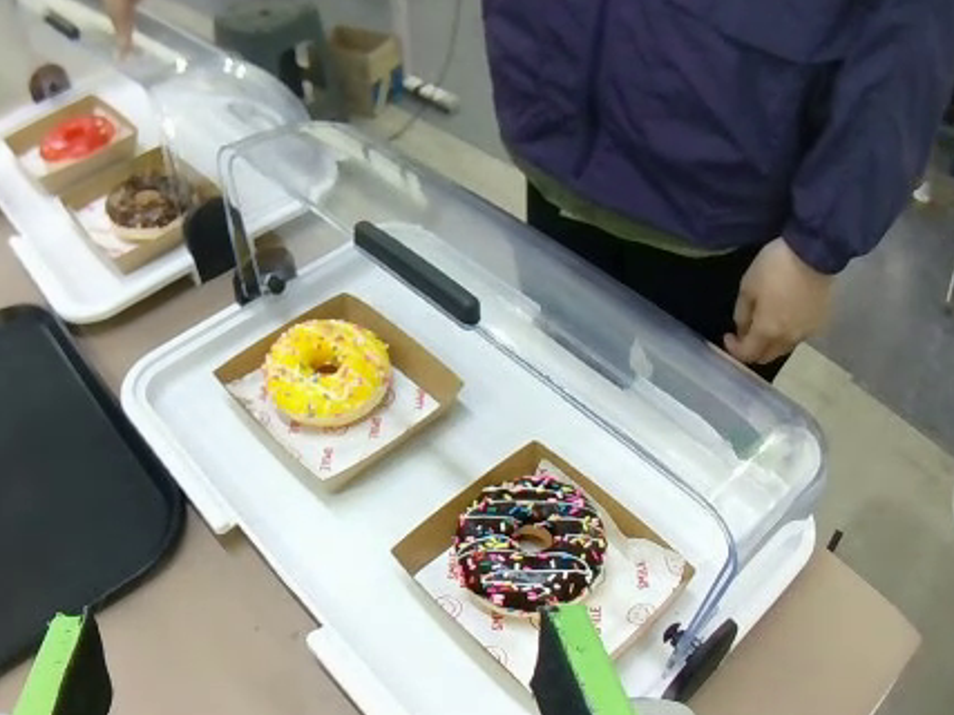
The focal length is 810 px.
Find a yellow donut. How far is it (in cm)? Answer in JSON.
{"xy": [329, 367], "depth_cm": 58.2}
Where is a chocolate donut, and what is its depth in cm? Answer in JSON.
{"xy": [532, 544], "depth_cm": 47.6}
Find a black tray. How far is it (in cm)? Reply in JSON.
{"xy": [1, 501], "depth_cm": 57.7}
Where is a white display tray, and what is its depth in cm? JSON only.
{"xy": [452, 713], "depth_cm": 43.7}
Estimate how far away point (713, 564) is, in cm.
45.5
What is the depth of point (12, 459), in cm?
60.1
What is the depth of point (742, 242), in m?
0.566
